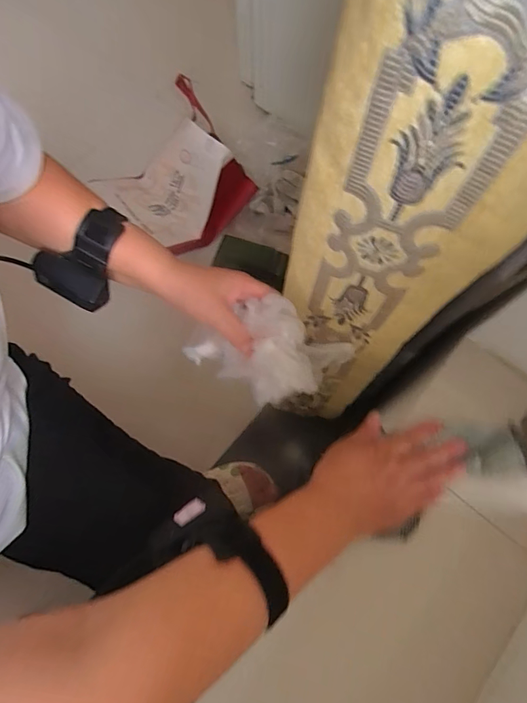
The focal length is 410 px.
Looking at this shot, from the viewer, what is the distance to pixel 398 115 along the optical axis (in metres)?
0.214

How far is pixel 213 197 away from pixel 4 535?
0.772 meters

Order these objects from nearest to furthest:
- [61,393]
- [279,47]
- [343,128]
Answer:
[343,128] → [61,393] → [279,47]

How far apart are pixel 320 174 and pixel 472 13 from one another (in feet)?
0.459

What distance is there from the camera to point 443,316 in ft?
1.479

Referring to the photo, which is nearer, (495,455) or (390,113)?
(390,113)

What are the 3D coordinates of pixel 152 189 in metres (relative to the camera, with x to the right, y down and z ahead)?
(-0.272, -0.396, 1.000)

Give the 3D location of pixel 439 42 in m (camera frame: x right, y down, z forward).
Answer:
(0.076, -0.133, 0.176)

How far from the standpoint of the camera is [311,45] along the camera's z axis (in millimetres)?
870

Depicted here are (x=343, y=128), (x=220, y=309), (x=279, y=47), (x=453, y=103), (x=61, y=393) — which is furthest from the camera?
(x=279, y=47)

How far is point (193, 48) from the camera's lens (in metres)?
1.458

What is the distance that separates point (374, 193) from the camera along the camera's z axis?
0.874ft

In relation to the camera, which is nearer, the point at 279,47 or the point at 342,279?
the point at 342,279

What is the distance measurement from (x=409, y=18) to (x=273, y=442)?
857 mm

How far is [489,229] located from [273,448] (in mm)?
765

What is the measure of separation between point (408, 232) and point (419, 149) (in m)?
0.069

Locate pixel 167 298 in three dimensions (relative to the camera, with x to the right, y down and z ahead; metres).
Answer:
(-0.096, -0.053, 0.407)

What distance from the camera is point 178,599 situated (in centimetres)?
24.8

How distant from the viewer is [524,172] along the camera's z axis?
0.711 feet

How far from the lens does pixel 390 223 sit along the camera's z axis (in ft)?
0.926

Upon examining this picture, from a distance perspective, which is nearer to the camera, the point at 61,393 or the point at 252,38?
the point at 61,393

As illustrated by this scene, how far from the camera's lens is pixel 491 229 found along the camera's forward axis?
0.258 metres

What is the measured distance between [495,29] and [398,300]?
8.90 inches
